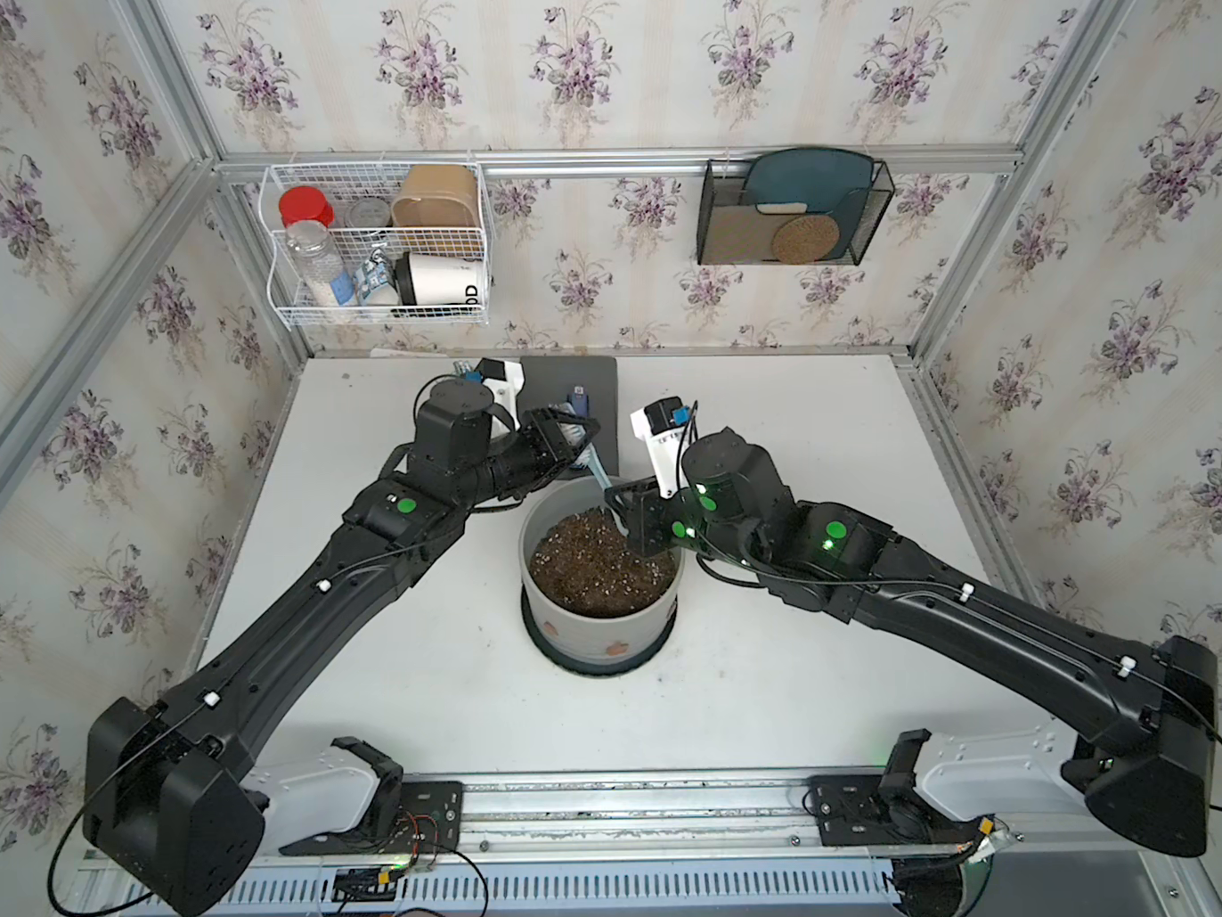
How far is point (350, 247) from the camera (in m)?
0.952
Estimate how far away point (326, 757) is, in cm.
61.7
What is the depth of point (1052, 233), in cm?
95.4
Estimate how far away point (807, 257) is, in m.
1.020
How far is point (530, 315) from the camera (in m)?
1.209
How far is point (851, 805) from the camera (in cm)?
74.9
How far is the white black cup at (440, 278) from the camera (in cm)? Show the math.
Endpoints: (396, 278), (484, 278)
Actual span ~ 12.3 cm
Span in pixels = 484 - 396 = 88 px
Focal length ~ 650 px
Depth = focal length * actual span / span in pixels = 650 * 12.3 / 88 = 90.9 cm
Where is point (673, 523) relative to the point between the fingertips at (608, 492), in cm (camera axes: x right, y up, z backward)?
5.8, -1.6, 10.6
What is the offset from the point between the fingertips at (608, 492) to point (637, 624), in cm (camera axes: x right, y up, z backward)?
3.2, -14.9, -1.4
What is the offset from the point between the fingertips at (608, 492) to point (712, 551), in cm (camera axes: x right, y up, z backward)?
8.9, -3.6, 13.4
